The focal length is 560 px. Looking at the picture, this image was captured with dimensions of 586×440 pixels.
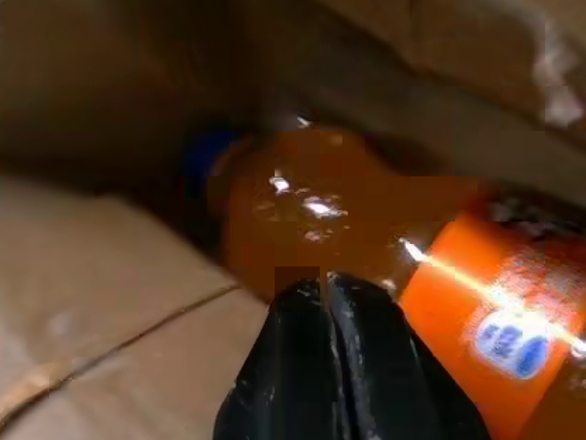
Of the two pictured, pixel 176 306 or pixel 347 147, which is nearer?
pixel 176 306

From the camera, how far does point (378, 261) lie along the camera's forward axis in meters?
0.116

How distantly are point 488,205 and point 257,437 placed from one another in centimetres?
8.6

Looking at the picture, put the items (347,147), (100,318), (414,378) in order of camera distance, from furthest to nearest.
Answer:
(347,147)
(100,318)
(414,378)

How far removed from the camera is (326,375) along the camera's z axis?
6.6cm

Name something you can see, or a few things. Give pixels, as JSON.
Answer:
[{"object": "orange drink bottle", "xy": [488, 330]}]

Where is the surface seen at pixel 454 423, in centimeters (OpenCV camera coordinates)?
(1.8, 2.3, 6.2)

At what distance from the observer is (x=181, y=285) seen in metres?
0.103

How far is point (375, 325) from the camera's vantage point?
0.238 feet

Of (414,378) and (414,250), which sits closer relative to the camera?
(414,378)

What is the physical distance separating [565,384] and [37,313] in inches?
3.74

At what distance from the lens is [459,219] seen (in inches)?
4.85

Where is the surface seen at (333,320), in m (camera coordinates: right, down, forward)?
(0.006, 0.014, 0.076)

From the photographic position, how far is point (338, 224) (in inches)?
4.79

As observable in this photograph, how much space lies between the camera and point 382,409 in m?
0.061

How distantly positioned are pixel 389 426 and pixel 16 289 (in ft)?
0.208

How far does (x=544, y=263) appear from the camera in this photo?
11.4cm
